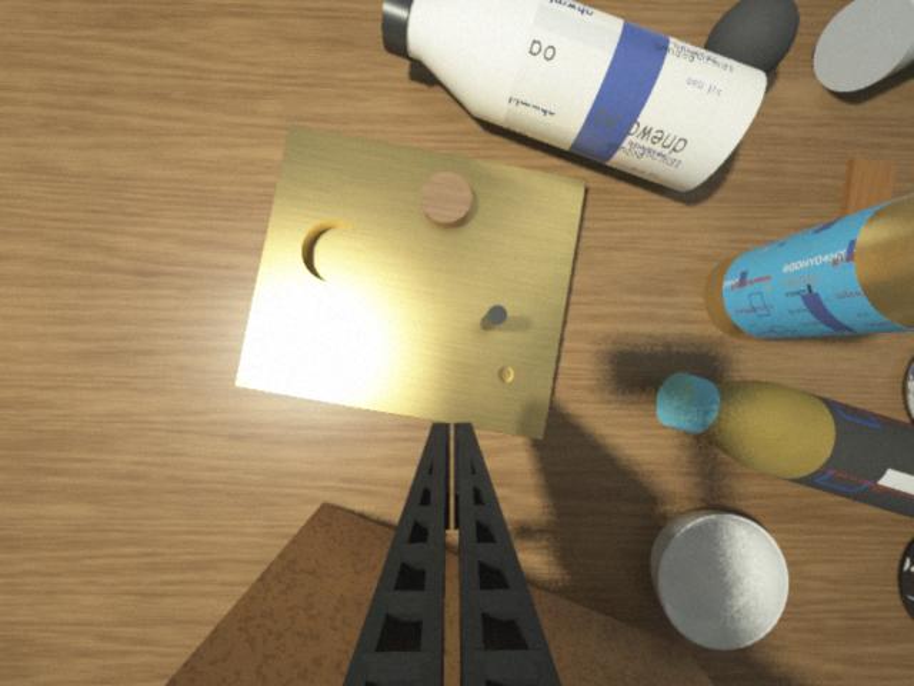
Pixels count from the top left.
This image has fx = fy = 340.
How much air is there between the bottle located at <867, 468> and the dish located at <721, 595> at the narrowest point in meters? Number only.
0.028

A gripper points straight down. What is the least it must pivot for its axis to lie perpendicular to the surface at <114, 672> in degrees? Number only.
0

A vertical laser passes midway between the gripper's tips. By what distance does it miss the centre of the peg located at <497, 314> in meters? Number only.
0.050

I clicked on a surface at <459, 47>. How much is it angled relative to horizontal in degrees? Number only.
51

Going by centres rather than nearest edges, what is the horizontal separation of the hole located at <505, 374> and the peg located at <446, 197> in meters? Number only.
0.105

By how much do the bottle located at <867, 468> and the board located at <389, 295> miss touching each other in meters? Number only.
0.061

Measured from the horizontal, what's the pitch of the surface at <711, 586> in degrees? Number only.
0

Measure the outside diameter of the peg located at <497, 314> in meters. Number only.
0.009

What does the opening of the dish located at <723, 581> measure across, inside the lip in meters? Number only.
0.071

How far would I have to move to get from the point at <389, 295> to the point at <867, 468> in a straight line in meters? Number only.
0.253

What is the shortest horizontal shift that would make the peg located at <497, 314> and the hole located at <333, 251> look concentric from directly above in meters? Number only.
0.099

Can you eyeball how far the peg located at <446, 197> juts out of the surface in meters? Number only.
0.009

